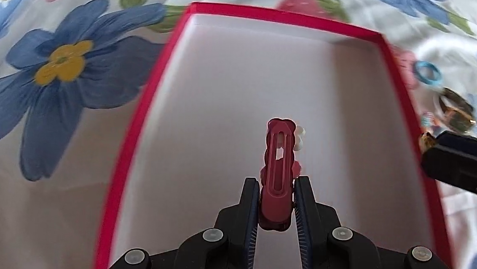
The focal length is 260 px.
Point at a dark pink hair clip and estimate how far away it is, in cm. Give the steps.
Pixel: (277, 172)
Opposite edges: (260, 172), (296, 177)
Size in pixels = √((296 - 260)² + (177 - 172)²) = 36 px
Actual size ≈ 1.8 cm
Distance = focal length · actual size / size in pixels = 260 · 1.8 / 36 = 13.0 cm
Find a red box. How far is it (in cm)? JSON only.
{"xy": [399, 91], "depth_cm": 22.6}
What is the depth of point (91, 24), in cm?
26.7
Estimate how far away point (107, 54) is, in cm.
23.2
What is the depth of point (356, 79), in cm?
25.1
